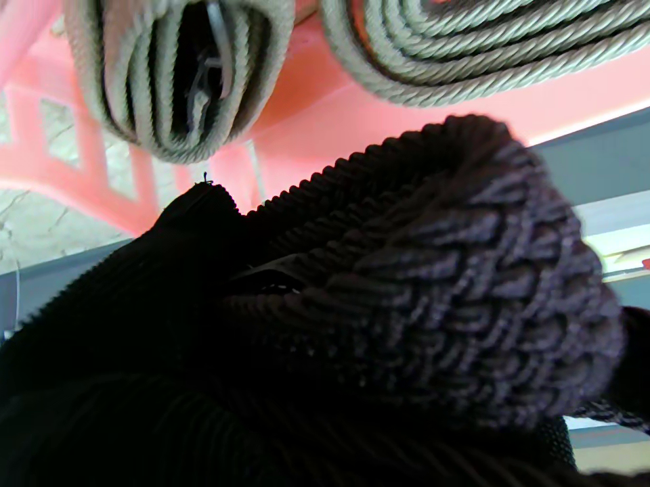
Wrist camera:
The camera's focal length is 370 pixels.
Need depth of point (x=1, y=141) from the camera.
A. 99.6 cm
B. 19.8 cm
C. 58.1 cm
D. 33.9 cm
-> B.
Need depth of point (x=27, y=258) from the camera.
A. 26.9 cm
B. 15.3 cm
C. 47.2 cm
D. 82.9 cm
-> C.
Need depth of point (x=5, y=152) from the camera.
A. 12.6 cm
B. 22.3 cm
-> A.
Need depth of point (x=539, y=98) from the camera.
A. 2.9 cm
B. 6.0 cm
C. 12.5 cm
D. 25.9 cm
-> C.
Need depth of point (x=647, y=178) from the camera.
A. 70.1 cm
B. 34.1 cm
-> B.
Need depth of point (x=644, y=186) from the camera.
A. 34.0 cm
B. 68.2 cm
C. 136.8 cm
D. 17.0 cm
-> A.
